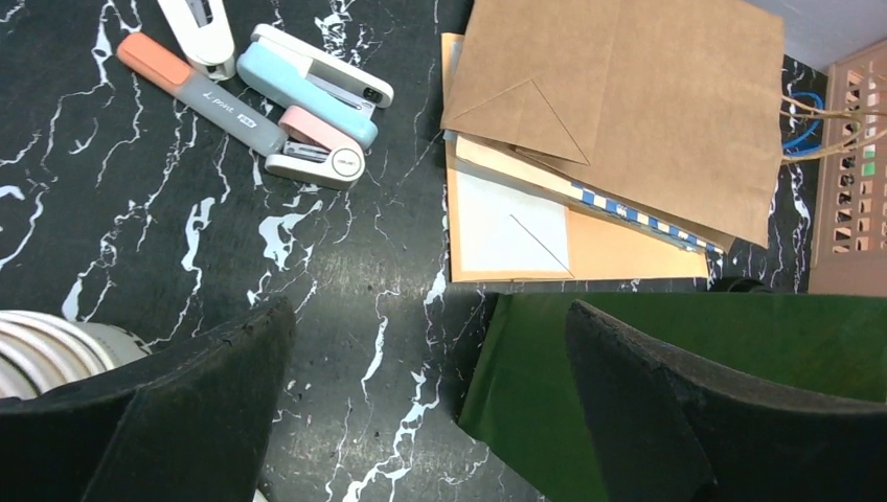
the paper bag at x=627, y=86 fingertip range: 13 inches
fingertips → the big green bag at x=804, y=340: 5 inches
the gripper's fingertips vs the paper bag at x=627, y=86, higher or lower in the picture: lower
